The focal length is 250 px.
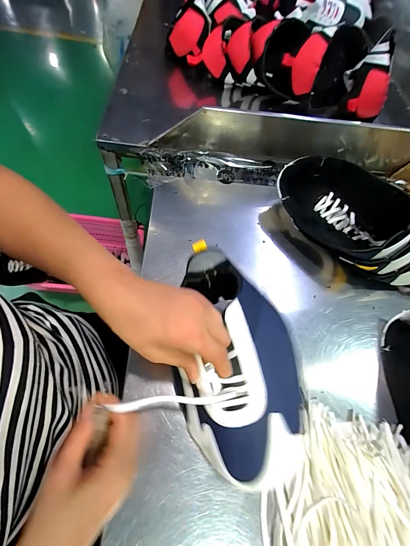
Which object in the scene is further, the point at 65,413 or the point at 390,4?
the point at 390,4

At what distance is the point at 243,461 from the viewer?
24.0 centimetres

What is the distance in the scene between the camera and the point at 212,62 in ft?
2.046

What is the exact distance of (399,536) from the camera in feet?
0.815

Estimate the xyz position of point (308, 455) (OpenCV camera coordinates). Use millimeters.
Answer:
(118, 209, 287)

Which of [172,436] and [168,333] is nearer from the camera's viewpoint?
[168,333]

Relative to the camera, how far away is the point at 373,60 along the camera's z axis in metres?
0.565

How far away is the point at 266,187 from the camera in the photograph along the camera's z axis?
0.507 meters

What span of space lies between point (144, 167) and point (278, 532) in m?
0.616

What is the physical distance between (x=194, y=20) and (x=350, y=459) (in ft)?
2.916

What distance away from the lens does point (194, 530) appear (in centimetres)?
26.1

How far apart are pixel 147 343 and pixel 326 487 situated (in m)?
0.256

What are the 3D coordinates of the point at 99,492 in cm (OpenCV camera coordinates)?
(-8.0, 16.7, 19.0)

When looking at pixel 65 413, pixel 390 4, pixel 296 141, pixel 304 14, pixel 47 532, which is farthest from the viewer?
pixel 390 4

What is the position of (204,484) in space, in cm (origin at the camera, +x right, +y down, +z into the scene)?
(-0.1, 23.8, 28.1)

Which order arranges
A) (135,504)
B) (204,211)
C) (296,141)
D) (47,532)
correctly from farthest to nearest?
(296,141)
(204,211)
(135,504)
(47,532)

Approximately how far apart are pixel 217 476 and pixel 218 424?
84mm

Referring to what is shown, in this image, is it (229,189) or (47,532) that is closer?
(47,532)

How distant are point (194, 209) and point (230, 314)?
0.258m

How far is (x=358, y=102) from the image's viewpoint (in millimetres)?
582

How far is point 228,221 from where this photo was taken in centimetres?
44.9

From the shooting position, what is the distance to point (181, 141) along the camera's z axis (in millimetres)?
492

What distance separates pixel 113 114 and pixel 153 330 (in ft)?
1.804
